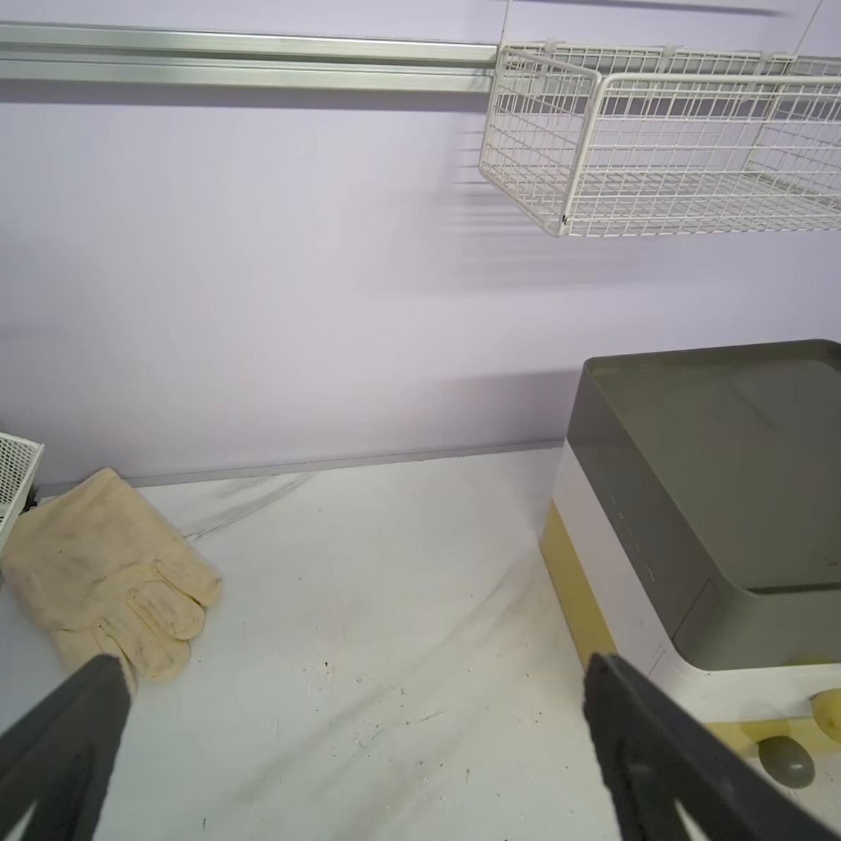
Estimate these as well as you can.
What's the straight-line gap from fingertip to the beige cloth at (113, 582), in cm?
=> 43.3 centimetres.
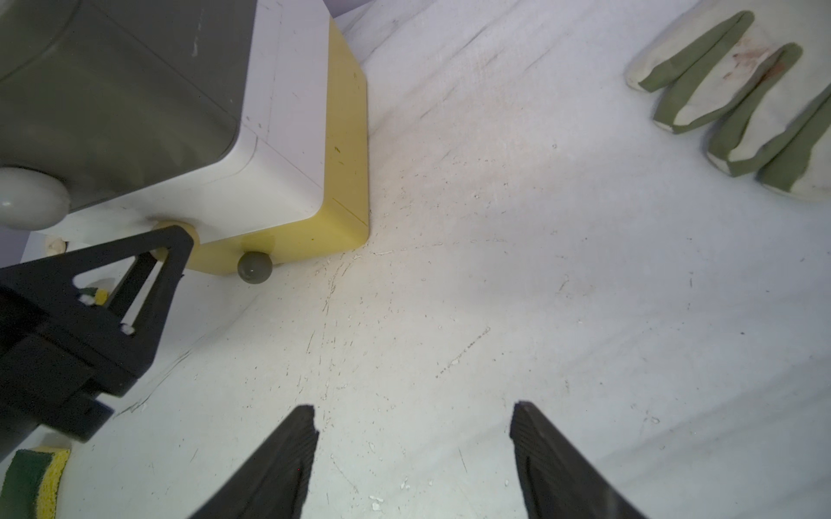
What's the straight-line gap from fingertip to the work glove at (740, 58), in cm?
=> 31.3 centimetres.
